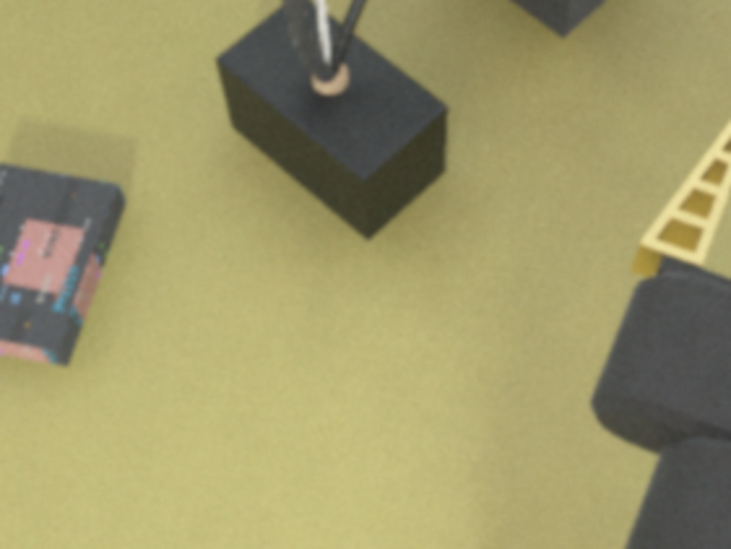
Prompt: I'm trying to tell which is farther from the camera, point [526, 14] or the box seen at [29, 264].
Response: point [526, 14]

Prompt: point [388, 19] further than 200 cm from cam
Yes or no?
Response: no

Prompt: Tell me the depth offset from point [680, 513] to point [329, 292]. (in cm) Leave out the unit.
Response: 37.4

Prompt: What's the distance from my viewpoint to point [50, 266] in cm? Leave out the unit.
Response: 69.4

Prompt: what depth is point [115, 193] at
(in cm) Leave out the unit.
Response: 71.9

Prompt: Say how far point [50, 266] is from the box seen at [29, 264]. (in cm) Leave out the unit.
Response: 1.3

Prompt: distance camera point [370, 76]
(in cm) Leave out the unit.
Response: 69.2

Prompt: Between point [370, 76] and point [388, 19], what's the distance in cm? Leave out the unit.
Response: 12.7

